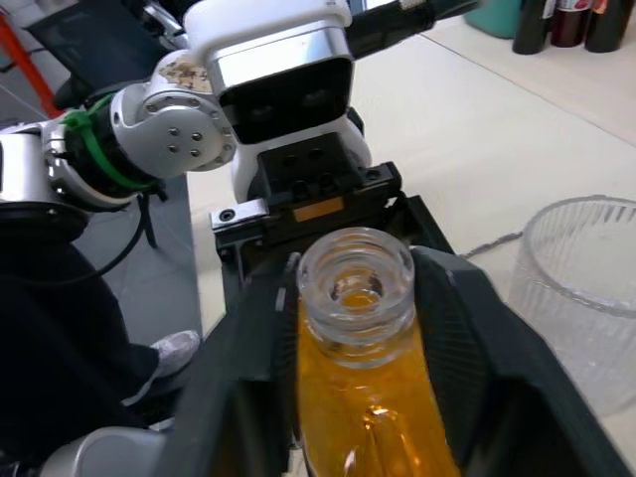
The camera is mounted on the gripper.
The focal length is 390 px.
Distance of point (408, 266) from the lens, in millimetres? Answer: 92
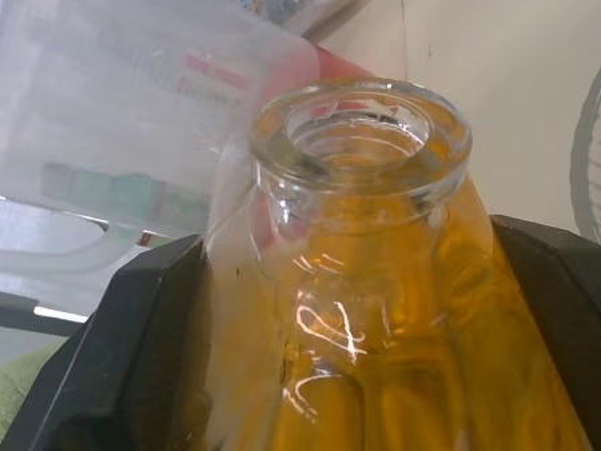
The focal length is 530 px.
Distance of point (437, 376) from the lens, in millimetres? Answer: 70
